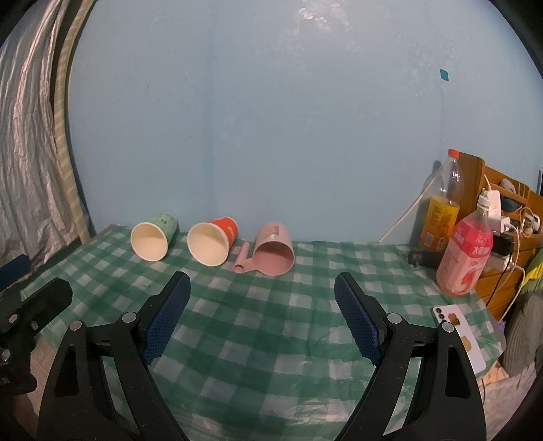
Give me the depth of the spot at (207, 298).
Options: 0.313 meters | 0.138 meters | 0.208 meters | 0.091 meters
0.313 meters
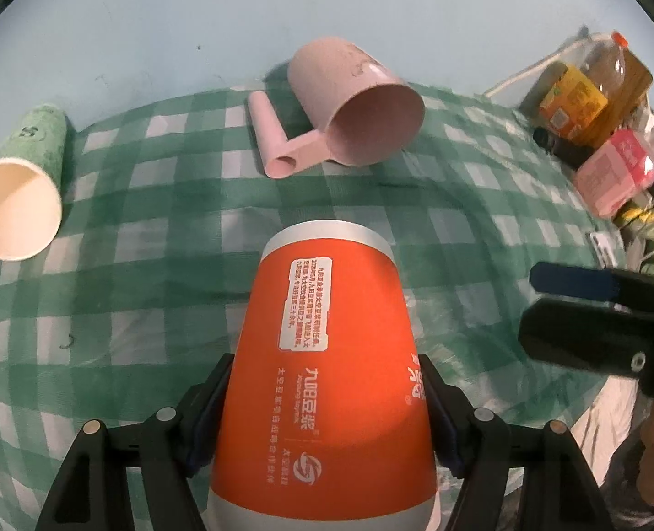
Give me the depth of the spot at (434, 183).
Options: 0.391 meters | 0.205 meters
0.205 meters
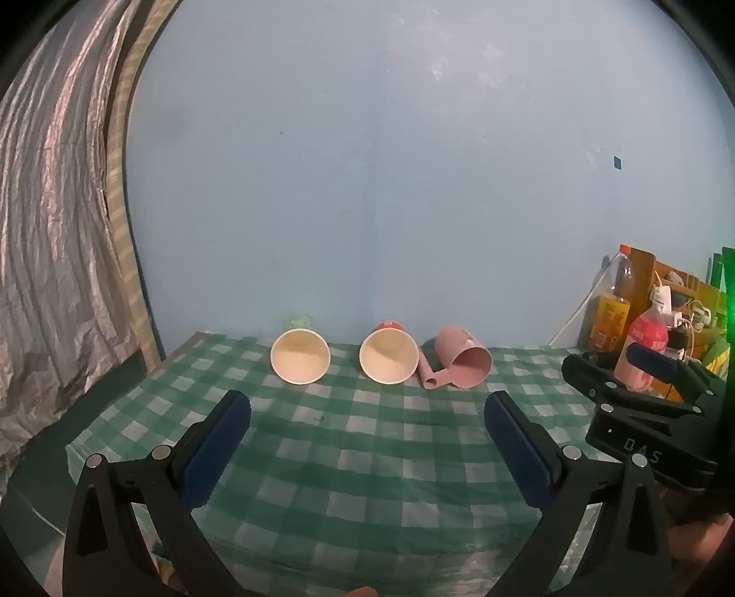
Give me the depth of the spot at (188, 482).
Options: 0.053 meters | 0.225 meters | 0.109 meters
0.053 meters
